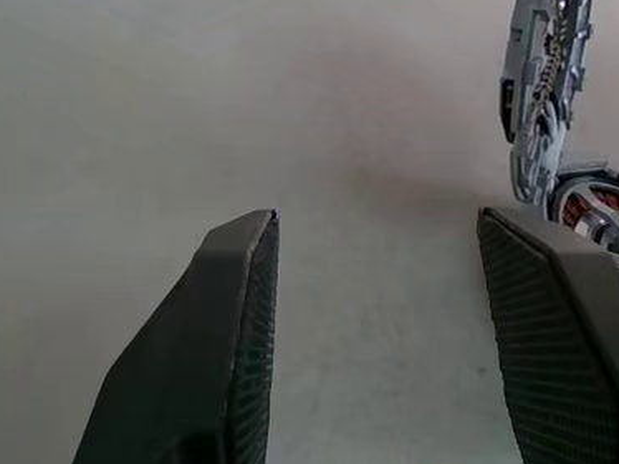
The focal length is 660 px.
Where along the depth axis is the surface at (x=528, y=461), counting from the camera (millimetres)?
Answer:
roughly 86 millimetres
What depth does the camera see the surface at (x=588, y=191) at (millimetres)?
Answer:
roughly 236 millimetres
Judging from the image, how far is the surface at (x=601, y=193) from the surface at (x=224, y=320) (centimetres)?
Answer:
roughly 20.6 centimetres
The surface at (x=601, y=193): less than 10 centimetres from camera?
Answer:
no
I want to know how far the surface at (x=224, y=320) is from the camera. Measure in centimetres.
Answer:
roughly 7.2 centimetres
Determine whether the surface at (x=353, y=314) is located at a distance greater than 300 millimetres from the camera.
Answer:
no
